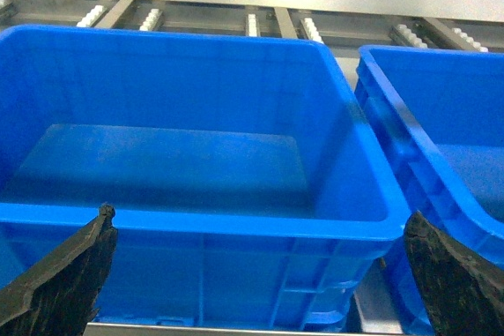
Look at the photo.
**Question:** What is the depth value of the deep blue plastic box at [234, 155]? A rough figure will do.
**Answer:** around 52 cm

